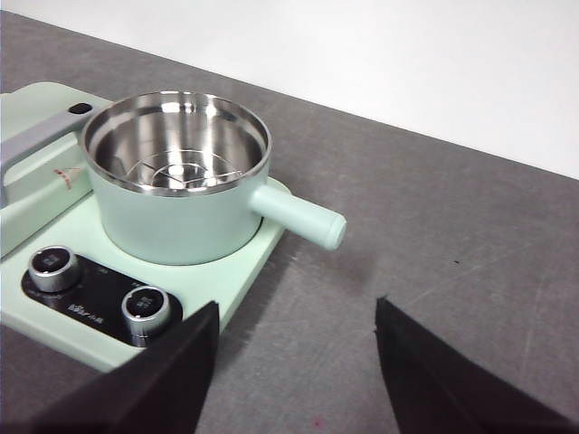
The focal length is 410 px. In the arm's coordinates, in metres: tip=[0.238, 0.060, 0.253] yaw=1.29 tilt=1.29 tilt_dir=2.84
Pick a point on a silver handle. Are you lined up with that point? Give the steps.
Silver handle: at (33, 139)
Spot straight below the gripper: below the image
Offset right in the image ≈ -0.218 m
Offset up in the image ≈ 0.233 m
Image right, in the arm's axes = (cos(yaw), sin(yaw)) = (cos(1.29), sin(1.29)) = (0.277, 0.961)
Image up, in the arm's axes = (-sin(yaw), cos(yaw)) = (-0.961, 0.277)
Move = offset right · image right + offset up · image up = -0.218 · (0.277, 0.961) + 0.233 · (-0.961, 0.277) = (-0.284, -0.145) m
Target = tip + move = (0.238, 0.060) + (-0.284, -0.145) = (-0.046, -0.085) m
Distance to move = √((-0.284)² + (-0.145)²) = 0.319 m
Lined up (within 0.02 m)? 0.319 ≥ 0.02, so no
